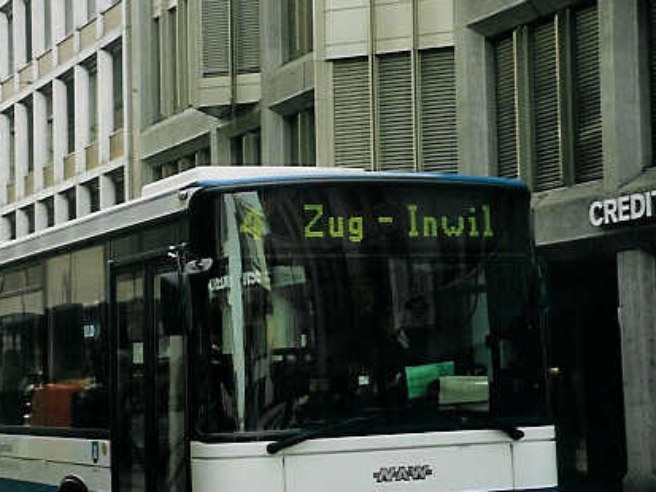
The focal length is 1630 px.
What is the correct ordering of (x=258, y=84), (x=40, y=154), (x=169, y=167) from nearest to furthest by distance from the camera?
1. (x=258, y=84)
2. (x=169, y=167)
3. (x=40, y=154)

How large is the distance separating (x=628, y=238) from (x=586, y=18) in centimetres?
369

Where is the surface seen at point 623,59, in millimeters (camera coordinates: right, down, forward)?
(4068, -2578, 22902)

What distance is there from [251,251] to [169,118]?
2919 centimetres

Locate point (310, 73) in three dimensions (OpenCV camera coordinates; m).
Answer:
(-0.33, -3.26, 30.92)

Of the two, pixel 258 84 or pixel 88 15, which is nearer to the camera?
pixel 258 84

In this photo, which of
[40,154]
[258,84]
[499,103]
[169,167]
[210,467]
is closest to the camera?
[210,467]

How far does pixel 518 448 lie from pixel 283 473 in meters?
1.59

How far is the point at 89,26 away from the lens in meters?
43.7

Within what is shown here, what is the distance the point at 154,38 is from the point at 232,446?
101 feet

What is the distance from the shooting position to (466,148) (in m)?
27.2

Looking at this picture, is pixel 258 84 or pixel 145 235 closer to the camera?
pixel 145 235

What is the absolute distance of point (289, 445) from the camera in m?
9.26

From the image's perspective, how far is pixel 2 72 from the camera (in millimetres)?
52180

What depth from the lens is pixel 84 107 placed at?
44.4 m

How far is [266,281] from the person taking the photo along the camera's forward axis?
30.9 feet

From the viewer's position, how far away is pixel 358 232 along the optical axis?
31.9ft

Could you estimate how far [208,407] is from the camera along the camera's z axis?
9319 mm

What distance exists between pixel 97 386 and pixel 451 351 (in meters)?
2.82

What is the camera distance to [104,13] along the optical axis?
42480mm

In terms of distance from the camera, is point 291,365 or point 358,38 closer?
point 291,365

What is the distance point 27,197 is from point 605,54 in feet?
95.8

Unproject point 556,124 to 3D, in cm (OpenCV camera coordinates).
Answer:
(344, -183, 2492)
